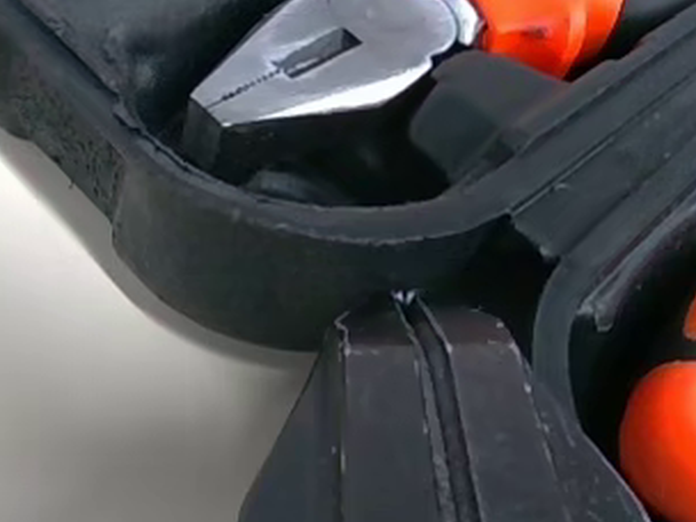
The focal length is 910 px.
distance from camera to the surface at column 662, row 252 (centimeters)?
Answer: About 10.5 cm
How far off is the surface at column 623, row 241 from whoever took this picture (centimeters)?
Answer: About 10.1 cm
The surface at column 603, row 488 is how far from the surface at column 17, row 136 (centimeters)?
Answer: About 8.4 cm
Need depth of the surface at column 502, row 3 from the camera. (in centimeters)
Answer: About 12.3 cm
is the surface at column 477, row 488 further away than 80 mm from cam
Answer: Nope
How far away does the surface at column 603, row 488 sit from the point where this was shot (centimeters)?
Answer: About 6.4 cm
